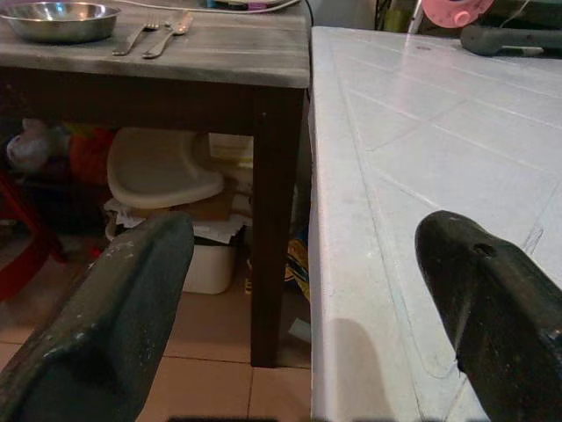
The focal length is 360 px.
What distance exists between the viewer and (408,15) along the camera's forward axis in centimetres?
83.5

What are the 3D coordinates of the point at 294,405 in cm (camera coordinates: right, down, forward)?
(2.8, 44.7, 82.1)

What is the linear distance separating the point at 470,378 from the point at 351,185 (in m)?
0.154

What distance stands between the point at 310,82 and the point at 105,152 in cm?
85.2

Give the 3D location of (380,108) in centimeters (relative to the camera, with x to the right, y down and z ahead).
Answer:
(9.2, -9.7, 33.5)

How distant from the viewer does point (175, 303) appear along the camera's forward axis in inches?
3.52

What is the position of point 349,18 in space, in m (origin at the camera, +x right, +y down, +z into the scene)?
(0.181, -0.522, 0.963)

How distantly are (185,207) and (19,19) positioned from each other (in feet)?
1.822

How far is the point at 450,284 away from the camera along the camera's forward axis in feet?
0.273

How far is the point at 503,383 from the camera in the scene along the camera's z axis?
6.5cm

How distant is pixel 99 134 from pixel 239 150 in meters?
0.431

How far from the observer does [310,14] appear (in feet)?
3.140

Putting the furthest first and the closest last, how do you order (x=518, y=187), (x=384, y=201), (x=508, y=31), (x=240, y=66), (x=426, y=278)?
1. (x=508, y=31)
2. (x=240, y=66)
3. (x=518, y=187)
4. (x=384, y=201)
5. (x=426, y=278)

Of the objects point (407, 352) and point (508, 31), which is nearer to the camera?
point (407, 352)

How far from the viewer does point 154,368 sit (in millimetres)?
78

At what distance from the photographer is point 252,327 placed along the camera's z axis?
0.776 metres

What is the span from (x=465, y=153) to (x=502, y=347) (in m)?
0.239

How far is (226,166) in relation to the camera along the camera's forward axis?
41.01 inches

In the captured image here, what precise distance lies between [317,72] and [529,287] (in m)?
0.396

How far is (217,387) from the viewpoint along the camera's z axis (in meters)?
0.843

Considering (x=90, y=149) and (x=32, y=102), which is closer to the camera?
(x=32, y=102)

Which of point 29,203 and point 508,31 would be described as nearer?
point 508,31

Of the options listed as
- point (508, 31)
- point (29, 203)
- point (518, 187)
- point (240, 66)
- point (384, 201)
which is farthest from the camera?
point (29, 203)
